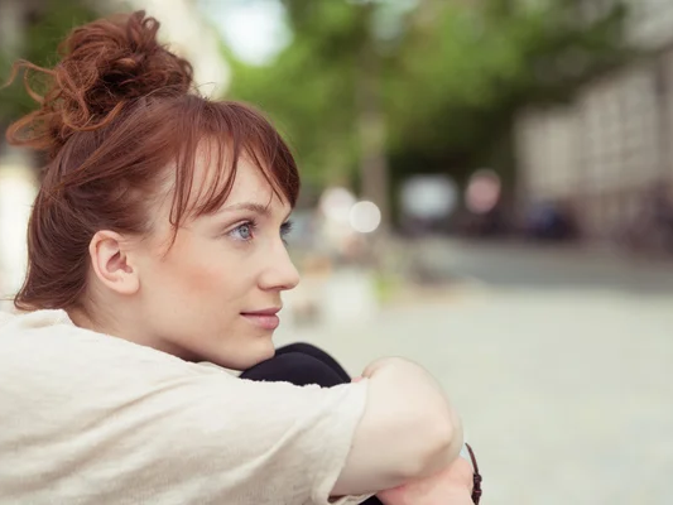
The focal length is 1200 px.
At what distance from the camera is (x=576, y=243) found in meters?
36.7

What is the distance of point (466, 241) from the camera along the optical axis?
157 feet

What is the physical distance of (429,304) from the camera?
55.4 ft

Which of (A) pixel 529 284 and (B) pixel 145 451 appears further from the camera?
(A) pixel 529 284

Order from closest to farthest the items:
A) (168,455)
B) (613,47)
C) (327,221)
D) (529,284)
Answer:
(168,455), (529,284), (327,221), (613,47)

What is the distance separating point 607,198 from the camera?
3641 cm

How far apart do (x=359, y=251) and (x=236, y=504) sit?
2032 cm

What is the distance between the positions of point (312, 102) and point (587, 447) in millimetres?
30049

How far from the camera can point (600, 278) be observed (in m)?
20.4

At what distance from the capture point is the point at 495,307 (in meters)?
15.9

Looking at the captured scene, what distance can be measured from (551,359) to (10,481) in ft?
29.7

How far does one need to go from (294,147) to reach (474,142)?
4568 centimetres

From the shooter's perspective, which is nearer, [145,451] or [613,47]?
[145,451]

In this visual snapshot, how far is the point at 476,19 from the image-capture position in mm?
36266

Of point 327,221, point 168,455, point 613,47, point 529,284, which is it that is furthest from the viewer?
point 613,47

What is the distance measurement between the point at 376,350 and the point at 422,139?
37578 millimetres

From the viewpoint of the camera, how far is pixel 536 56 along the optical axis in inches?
1280

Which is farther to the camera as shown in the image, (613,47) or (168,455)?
(613,47)

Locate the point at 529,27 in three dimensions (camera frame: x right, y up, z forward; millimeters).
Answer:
(5187, 6052, 32301)

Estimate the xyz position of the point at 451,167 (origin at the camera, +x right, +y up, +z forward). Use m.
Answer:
(5.10, 3.78, 53.36)

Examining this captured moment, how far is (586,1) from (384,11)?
1306 centimetres

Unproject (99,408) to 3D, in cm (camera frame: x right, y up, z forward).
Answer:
(-27, -18, 138)

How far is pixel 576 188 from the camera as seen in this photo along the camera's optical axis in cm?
4109
